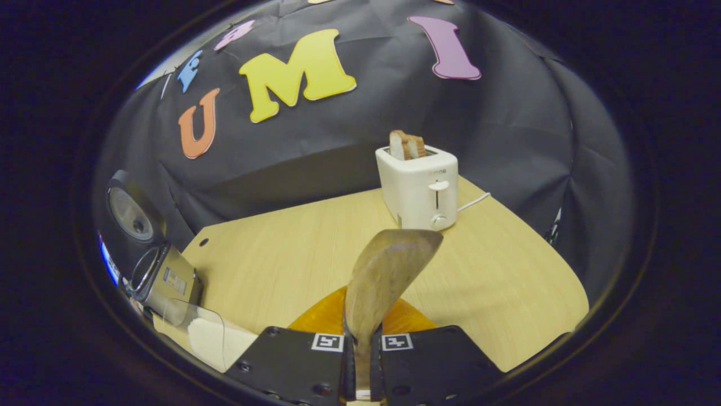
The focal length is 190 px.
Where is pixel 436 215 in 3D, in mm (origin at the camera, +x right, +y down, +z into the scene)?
(147, -9, 328)

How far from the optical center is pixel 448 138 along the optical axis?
456 millimetres

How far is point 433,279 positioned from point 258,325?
0.318 metres

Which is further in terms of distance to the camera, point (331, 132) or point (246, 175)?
point (246, 175)

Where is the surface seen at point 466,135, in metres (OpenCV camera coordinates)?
(0.322, -0.285, 0.432)

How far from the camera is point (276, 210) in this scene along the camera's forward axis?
0.669 meters

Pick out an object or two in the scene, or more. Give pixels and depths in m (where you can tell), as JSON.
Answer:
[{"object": "white toaster", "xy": [420, 189], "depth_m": 0.298}, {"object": "wooden spoon", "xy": [388, 270]}, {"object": "table", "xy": [293, 254], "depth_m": 0.406}, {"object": "cooker", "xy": [163, 279]}, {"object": "rice container", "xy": [208, 335]}]

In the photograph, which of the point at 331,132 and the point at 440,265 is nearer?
the point at 440,265

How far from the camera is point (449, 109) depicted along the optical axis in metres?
0.389

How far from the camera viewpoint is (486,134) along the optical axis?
40.2cm

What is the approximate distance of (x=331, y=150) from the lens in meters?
0.506

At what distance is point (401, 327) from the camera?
82 millimetres

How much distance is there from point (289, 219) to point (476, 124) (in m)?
0.664

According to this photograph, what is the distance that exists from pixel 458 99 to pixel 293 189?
2.022 ft

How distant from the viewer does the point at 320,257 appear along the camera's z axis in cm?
37.5

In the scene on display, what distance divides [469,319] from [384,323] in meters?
0.194

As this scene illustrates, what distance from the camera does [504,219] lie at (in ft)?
1.091
